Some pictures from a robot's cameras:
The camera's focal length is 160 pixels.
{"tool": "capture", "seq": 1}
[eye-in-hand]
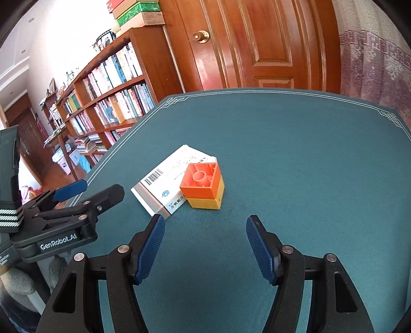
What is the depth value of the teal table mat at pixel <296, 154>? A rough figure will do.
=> About 0.19 meters
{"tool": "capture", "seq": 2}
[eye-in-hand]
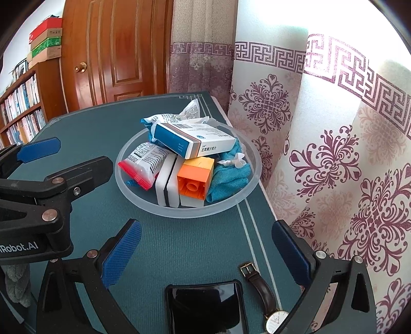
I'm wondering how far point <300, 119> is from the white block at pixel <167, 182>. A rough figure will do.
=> About 0.17 meters
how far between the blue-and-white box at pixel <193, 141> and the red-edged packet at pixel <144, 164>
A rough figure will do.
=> About 0.07 meters
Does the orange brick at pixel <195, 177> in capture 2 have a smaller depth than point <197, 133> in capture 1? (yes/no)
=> Yes
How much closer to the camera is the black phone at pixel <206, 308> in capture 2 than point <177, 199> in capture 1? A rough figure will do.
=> 0.06 meters
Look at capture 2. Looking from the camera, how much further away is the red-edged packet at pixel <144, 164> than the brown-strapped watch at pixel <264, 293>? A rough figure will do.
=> About 0.07 meters
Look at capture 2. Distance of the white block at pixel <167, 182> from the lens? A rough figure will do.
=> About 0.18 meters
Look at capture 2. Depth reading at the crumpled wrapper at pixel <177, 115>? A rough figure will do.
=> About 0.24 meters
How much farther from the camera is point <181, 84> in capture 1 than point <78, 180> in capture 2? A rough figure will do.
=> 0.78 meters
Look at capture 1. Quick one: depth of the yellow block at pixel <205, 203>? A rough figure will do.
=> About 0.16 meters
